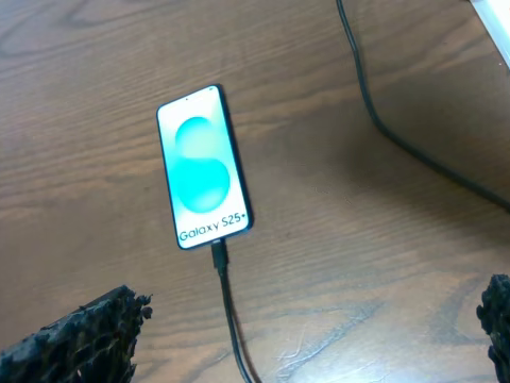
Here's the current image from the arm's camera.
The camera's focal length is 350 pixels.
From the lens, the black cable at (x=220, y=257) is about 0.310 metres away.
